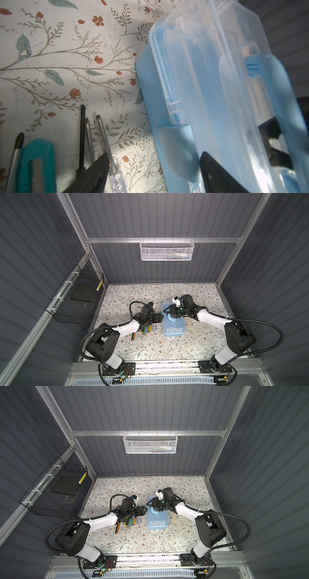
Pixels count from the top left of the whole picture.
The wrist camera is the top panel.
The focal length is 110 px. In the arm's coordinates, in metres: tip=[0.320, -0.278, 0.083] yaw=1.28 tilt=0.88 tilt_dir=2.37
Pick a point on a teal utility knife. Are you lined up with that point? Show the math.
Teal utility knife: pixel (38, 163)
Spot straight below the gripper: (128, 148)
Offset right in the image ~ -0.090 m
Offset up in the image ~ -0.006 m
Image right, in the arm's axes = (cos(yaw), sin(yaw)) = (cos(1.28), sin(1.28)) = (0.287, 0.958)
Image up, in the arm's axes = (-sin(yaw), cos(yaw)) = (-0.958, 0.287)
Move = offset right * image right + offset up * image up = -0.090 * (0.287, 0.958) + (-0.006) * (-0.958, 0.287) = (-0.020, -0.088) m
Goal = tip + move = (0.320, -0.278) + (-0.020, -0.088) = (0.300, -0.366) m
Length of the move = sqrt((-0.020)**2 + (-0.088)**2) = 0.090 m
Lined up (within 0.02 m)? 0.090 >= 0.02, so no
